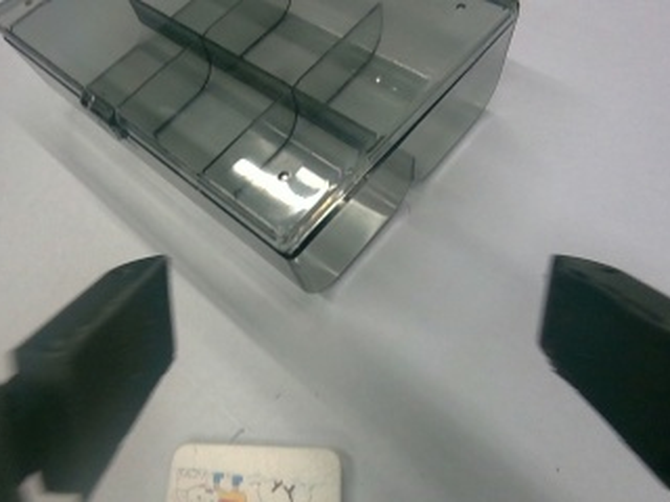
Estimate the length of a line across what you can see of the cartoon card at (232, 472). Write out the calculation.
Real size ≈ 5.8 cm
Edge pixels: (170, 472), (340, 472)
Size in pixels = 340 - 170 = 170 px
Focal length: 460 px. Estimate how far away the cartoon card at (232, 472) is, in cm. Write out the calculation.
Depth = focal length × real size / size in pixels = 460 × 5.8 / 170 = 15.7 cm
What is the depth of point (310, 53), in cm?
23.0
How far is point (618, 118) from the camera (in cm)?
18.8
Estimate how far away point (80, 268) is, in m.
0.200
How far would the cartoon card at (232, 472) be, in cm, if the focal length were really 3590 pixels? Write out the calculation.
Depth = focal length × real size / size in pixels = 3590 × 5.8 / 170 = 122.5 cm
